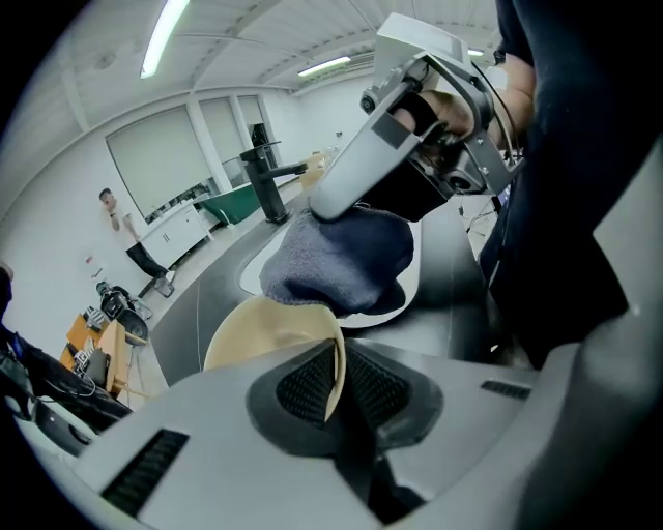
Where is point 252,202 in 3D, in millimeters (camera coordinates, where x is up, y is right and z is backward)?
(1209, -1598, -2742)

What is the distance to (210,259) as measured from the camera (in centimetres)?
187.3

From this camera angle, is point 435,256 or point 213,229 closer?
point 435,256

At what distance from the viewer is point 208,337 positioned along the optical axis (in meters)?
0.173

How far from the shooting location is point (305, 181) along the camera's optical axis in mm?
2852

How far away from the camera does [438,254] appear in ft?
0.717

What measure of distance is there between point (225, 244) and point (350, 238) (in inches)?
103.13

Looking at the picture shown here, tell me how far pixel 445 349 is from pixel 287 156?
198.83 inches

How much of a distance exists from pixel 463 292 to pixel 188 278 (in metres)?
2.585

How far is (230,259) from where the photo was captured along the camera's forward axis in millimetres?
308

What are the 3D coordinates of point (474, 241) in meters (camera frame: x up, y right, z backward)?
(0.261, 1.627, -1.448)

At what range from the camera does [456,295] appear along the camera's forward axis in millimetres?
164

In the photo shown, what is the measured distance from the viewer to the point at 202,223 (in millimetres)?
2111

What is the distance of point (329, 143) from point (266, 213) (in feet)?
17.225

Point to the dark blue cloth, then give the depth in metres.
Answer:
[342,262], 0.095 metres

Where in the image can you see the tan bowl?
[260, 336]

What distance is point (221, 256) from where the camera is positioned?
1.060 ft

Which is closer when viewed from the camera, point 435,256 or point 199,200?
point 435,256
